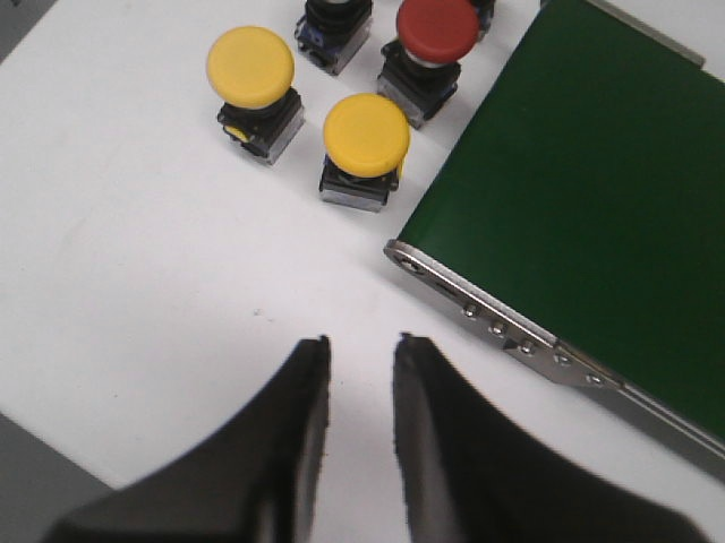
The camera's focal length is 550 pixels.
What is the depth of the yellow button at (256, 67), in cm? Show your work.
Physical size ≈ 3.7 cm
Opposite edges: (207, 67), (293, 67)
Apparent size = 293 − 207 = 86 px
Distance = focal length × physical size / apparent size = 550 × 3.7 / 86 = 23.7 cm
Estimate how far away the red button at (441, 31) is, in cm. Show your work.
Physical size ≈ 3.6 cm
Opposite edges: (398, 31), (477, 31)
Apparent size = 477 − 398 = 79 px
Distance = focal length × physical size / apparent size = 550 × 3.6 / 79 = 25.1 cm
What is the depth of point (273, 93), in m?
0.243
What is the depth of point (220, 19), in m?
0.330
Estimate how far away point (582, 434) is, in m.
0.299
